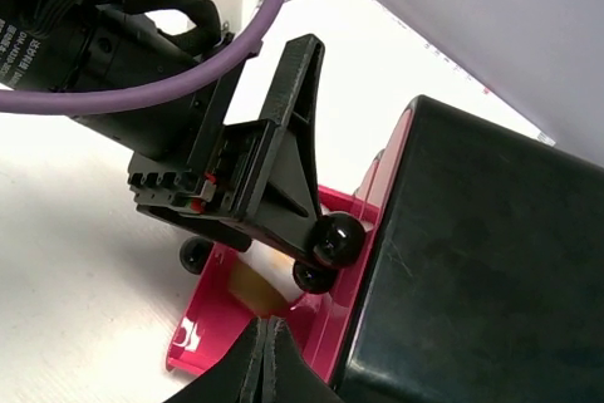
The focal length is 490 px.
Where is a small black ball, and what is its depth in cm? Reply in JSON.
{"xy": [340, 236], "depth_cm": 25.3}
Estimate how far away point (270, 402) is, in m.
0.085
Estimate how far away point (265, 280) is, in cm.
35.6
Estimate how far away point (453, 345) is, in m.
0.221
